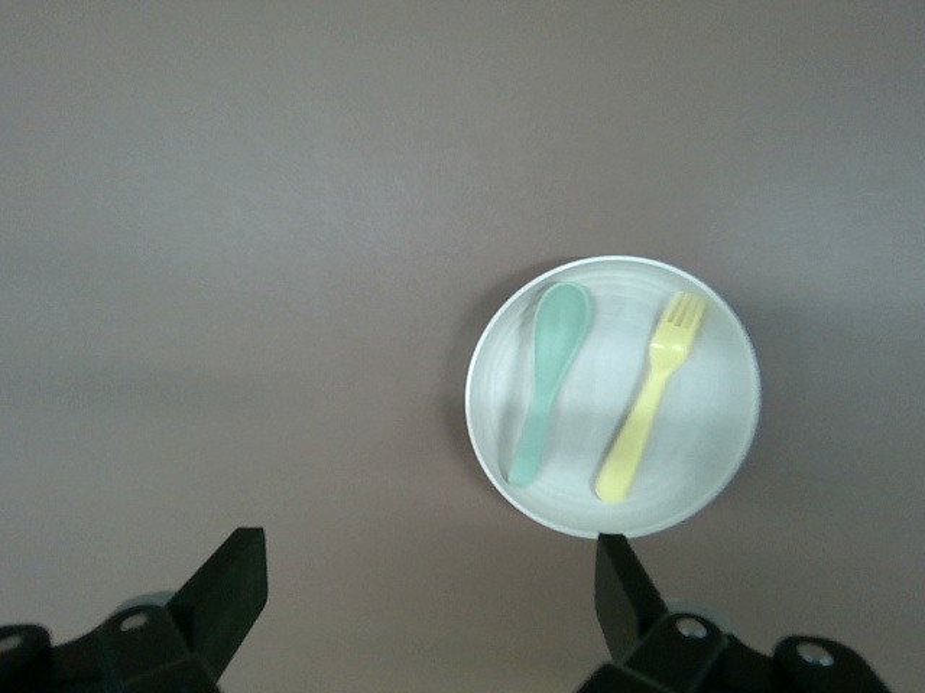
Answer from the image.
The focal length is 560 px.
Move the end effector until it points at the spoon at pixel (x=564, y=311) — how far in each direction, sideways and vertical, in inches? Number only. Positive means right and up. +3.0, +2.8
Move the end effector until it points at the fork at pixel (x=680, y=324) — how far in each direction, sideways and vertical, in inches? Number only. Positive means right and up. +6.2, +2.4
How big is the gap between the gripper tips and the plate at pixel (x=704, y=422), in inches? Number only. 11.8
Does the TCP fall short of the fork after 4 inches along its heading? True or false? True.
